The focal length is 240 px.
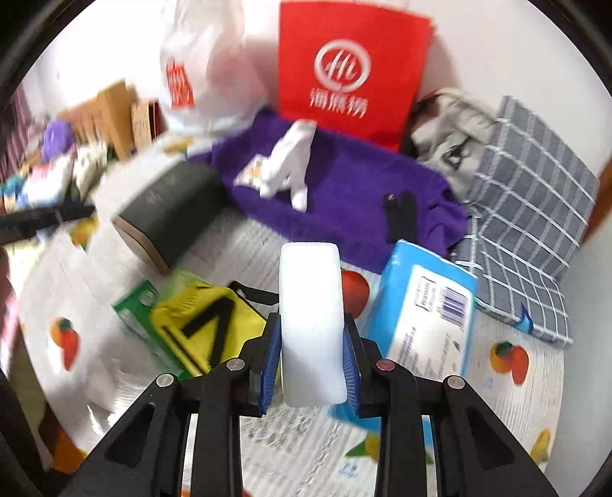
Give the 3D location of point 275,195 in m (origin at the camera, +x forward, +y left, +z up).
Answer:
(0.296, 0.047, 0.085)

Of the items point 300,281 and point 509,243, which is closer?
point 300,281

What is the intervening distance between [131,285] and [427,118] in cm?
48.7

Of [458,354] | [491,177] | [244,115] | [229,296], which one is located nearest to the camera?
[458,354]

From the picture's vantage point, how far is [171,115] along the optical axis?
373mm

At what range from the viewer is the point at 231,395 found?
60mm

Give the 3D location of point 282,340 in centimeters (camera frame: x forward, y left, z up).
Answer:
(10.5, 1.4, -3.8)

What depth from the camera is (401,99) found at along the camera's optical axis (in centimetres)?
27.0

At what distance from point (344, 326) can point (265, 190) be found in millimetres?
201

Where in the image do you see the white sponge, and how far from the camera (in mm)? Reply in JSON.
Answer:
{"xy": [311, 325], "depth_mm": 107}

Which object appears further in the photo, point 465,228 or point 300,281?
point 465,228

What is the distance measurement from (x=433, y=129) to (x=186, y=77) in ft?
1.383

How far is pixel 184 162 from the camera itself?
0.240 meters

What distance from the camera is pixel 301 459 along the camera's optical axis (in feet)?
0.456

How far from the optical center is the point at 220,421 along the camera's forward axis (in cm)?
4.9

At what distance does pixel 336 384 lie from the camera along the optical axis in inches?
3.93

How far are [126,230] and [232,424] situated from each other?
0.736ft

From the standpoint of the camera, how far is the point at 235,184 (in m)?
0.257
